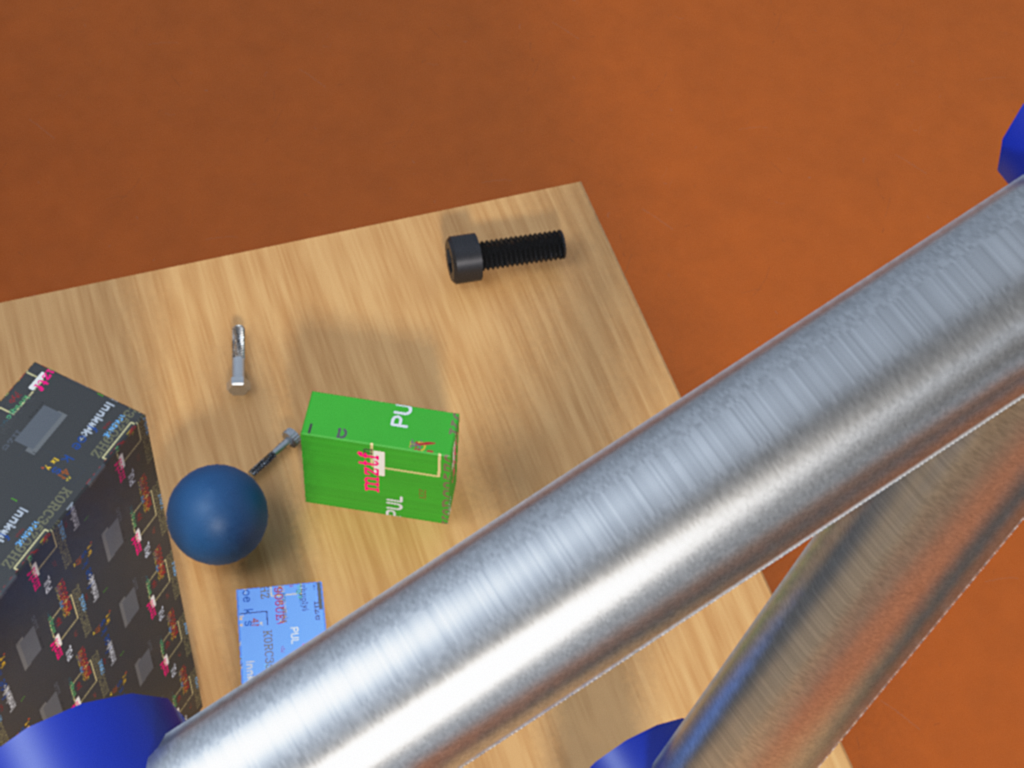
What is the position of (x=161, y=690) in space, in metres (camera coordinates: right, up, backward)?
(-0.176, -0.154, -0.896)

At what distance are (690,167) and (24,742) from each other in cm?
209.3

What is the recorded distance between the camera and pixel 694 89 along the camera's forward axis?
2.576m

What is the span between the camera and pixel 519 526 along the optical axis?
18.49 inches

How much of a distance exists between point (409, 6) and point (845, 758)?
187.4cm

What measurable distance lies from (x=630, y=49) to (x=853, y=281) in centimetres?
51.2

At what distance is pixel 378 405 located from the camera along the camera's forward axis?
1002 mm

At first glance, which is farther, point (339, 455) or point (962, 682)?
point (962, 682)

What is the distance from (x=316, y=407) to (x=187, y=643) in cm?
16.2

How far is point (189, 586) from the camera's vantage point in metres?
1.009

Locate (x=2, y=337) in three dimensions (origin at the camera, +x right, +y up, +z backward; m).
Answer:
(-0.316, 0.029, -1.105)

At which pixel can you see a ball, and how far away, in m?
(217,514), 0.977 m

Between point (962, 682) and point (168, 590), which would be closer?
point (168, 590)

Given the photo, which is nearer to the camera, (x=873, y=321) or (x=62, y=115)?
(x=873, y=321)

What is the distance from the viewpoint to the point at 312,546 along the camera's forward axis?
3.376 feet

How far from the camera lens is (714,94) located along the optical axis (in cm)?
257.2

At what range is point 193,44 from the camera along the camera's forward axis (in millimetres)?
2576

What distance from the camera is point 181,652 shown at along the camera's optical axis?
0.900 meters
